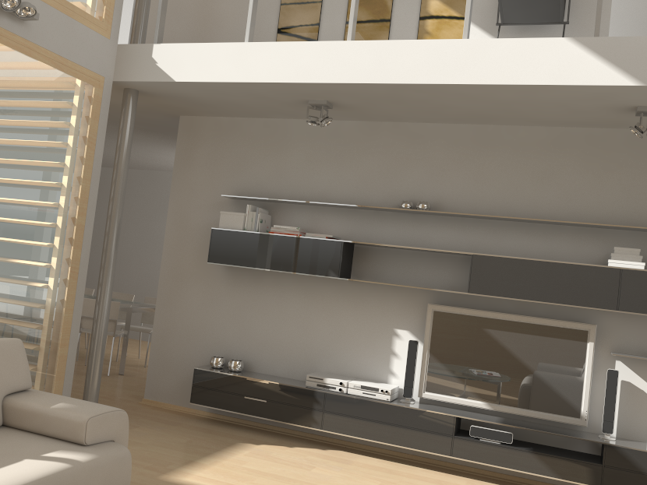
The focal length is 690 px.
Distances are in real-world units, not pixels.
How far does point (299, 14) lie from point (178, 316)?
2.93 metres

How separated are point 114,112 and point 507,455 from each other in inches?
183

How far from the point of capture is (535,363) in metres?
5.17

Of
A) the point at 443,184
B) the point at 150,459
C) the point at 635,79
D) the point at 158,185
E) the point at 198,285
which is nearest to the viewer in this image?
the point at 635,79

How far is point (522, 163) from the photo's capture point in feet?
17.7

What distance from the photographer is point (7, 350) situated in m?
3.55

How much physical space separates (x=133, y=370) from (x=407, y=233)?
403cm

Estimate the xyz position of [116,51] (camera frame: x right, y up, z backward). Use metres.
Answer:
(-1.64, 1.52, -5.42)

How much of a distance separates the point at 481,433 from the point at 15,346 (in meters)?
3.23

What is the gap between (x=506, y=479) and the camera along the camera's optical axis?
17.2ft

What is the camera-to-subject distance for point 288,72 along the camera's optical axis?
4.90 metres

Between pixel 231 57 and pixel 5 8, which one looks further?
pixel 231 57

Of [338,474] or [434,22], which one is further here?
[434,22]

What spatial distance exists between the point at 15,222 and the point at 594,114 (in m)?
4.05

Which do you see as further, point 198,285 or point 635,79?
point 198,285

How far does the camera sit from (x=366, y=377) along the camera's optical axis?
18.6ft

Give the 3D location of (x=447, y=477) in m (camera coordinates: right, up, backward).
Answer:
(0.91, -1.72, -5.12)

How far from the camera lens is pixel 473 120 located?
541 cm

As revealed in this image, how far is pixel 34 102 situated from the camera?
466 centimetres

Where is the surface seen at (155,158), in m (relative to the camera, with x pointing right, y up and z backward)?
(-2.34, 1.17, -9.55)

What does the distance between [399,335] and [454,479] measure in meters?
1.16

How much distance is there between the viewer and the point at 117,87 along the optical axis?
561 centimetres

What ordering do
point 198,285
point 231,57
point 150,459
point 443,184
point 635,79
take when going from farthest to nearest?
1. point 198,285
2. point 443,184
3. point 231,57
4. point 150,459
5. point 635,79
